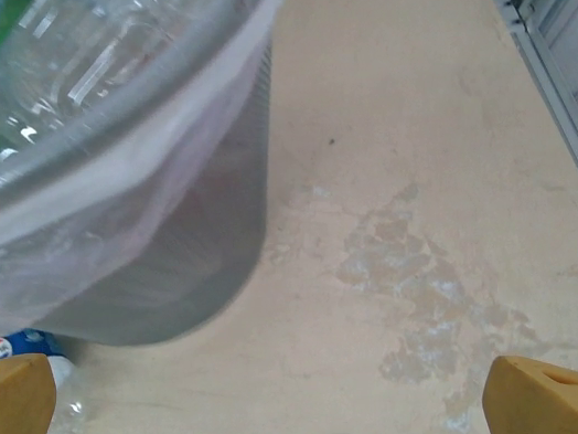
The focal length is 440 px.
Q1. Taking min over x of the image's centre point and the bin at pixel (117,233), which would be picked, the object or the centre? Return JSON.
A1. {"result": "the object"}

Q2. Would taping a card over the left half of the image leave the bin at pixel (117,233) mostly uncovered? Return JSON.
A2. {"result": "no"}

